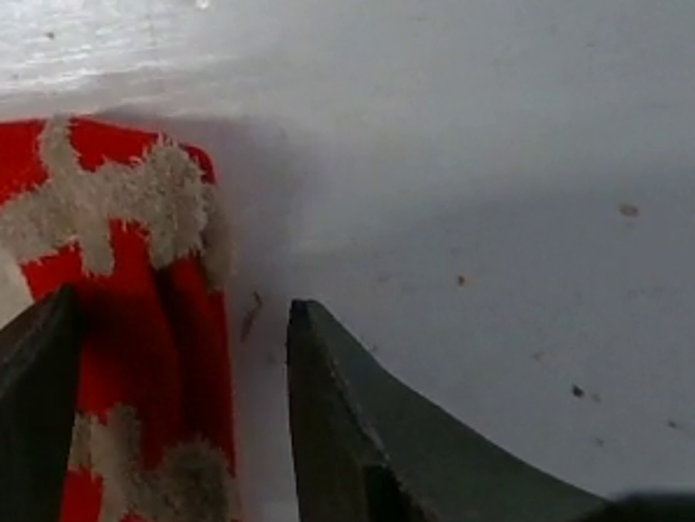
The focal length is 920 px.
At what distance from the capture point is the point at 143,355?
14.5 cm

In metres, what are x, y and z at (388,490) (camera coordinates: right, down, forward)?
(0.003, 0.019, 0.077)

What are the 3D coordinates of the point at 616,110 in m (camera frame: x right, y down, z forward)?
(0.040, -0.023, 0.143)

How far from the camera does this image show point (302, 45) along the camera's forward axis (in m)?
0.141

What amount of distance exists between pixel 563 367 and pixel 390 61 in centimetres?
5.7

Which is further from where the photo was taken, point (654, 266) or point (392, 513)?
point (654, 266)

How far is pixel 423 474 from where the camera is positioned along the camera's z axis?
8.3cm

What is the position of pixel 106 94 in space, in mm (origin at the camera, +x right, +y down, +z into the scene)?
(-39, -27, 144)

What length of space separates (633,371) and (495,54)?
5.6cm

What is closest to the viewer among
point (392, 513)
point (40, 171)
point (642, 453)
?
point (392, 513)

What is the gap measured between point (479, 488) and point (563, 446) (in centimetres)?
8.6

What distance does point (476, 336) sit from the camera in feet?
0.509

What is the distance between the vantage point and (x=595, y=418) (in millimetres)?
159

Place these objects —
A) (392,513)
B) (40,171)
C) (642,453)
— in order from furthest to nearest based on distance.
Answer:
1. (642,453)
2. (40,171)
3. (392,513)

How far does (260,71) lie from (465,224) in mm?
41

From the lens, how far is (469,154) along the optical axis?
0.146 m

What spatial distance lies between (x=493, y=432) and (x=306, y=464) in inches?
1.98

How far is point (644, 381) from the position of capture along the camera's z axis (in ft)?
0.514

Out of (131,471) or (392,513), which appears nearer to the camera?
(392,513)

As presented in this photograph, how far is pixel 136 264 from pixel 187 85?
3.0 centimetres

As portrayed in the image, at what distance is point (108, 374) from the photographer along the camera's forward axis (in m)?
0.148

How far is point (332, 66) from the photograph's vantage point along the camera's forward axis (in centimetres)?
14.2
